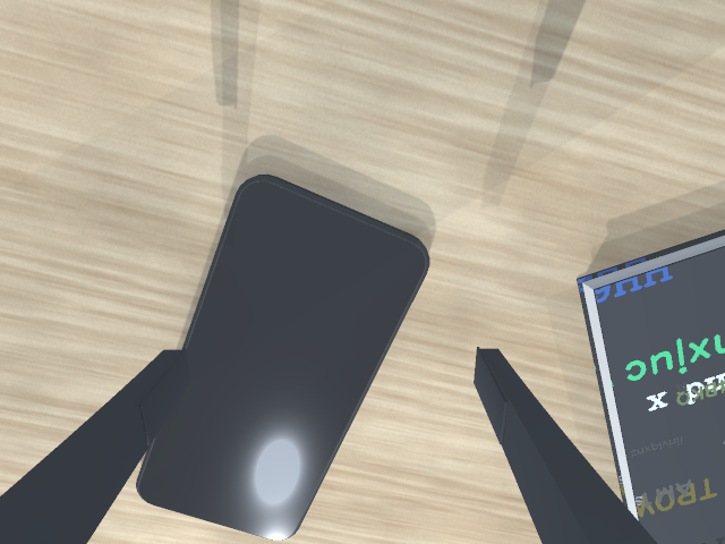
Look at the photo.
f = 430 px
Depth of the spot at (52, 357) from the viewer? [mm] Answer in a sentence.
The camera is separated from the spot at (52, 357) by 175 millimetres.
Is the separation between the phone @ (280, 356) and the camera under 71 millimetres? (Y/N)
N.
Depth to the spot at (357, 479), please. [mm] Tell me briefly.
The spot at (357, 479) is at a depth of 199 millimetres.
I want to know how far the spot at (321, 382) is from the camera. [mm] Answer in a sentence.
Relative to the camera, the spot at (321, 382) sits at a depth of 173 millimetres.
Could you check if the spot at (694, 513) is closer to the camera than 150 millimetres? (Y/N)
N.
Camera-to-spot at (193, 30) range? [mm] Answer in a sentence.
The distance between the lens and the spot at (193, 30) is 141 millimetres.
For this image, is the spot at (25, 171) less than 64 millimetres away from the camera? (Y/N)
N.
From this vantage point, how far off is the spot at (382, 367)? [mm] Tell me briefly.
The camera depth at the spot at (382, 367) is 181 millimetres.
